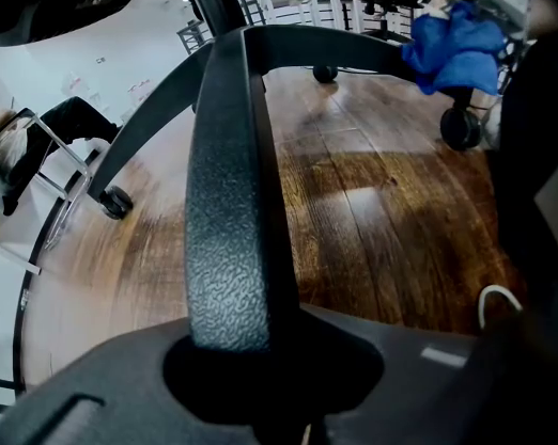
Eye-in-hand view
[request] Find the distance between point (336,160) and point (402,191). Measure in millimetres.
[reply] 89
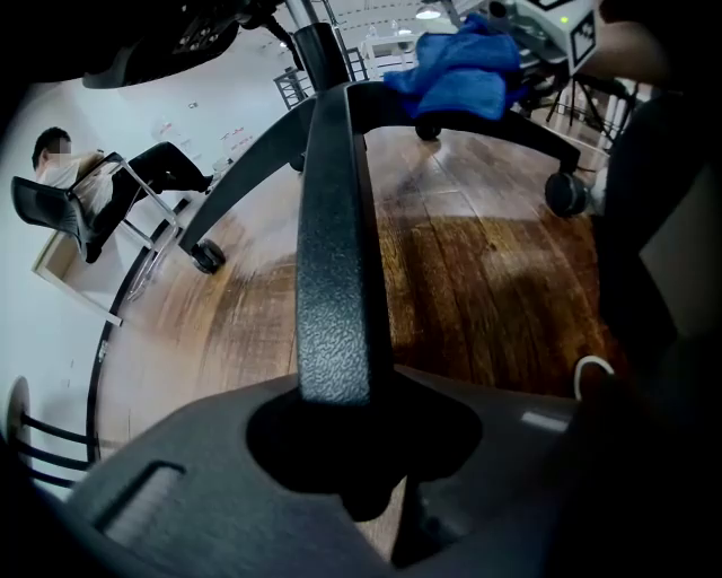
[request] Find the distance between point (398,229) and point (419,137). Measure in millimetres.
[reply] 414
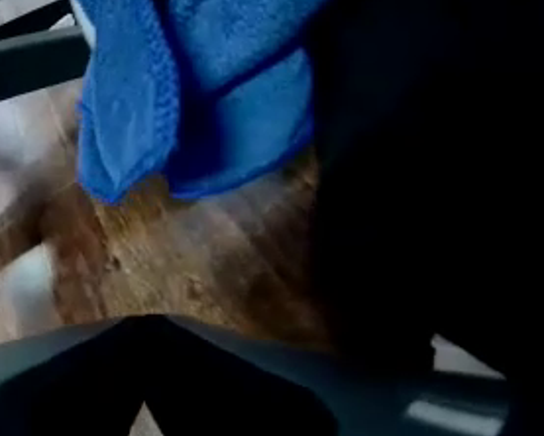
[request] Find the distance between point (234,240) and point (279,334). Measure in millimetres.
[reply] 74
